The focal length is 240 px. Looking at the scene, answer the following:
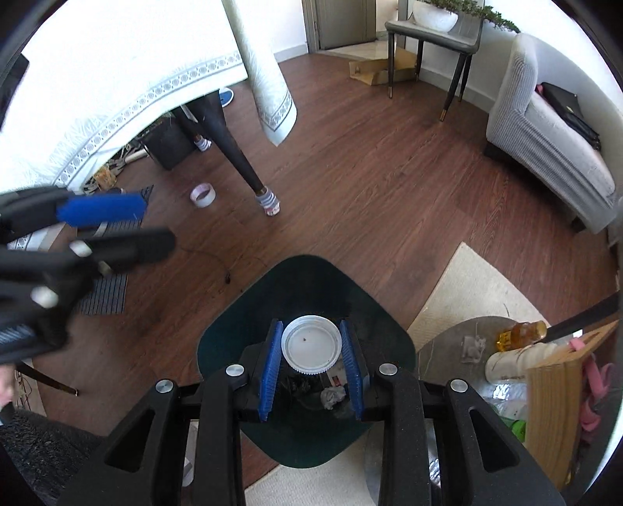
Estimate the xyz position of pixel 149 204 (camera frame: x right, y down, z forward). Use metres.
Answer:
(-0.659, -0.235, 0.796)

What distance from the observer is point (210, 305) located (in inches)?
23.35

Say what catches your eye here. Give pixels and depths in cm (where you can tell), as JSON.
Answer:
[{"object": "white plastic cap", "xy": [310, 345], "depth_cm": 11.5}, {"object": "small round table", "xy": [455, 338], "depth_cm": 37.5}, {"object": "wooden box", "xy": [561, 393]}, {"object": "amber bottle", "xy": [521, 333]}]

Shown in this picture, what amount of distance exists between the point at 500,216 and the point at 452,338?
21.70 inches

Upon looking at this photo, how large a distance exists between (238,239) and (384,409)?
0.66 metres

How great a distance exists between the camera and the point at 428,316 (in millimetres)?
524

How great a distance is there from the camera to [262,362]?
88 millimetres

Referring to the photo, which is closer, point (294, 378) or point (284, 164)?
point (294, 378)

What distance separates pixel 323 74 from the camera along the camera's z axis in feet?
3.84

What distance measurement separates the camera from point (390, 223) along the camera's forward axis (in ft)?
2.13

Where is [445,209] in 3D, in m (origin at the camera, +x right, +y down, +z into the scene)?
(0.422, -0.164, 0.652)

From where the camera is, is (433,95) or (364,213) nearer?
(364,213)

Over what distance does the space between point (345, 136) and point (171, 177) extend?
0.74m

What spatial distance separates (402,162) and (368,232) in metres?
0.34

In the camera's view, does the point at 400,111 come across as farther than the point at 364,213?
Yes

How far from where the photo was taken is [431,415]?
0.06 meters

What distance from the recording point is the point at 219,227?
69.8 centimetres

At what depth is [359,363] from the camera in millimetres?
82
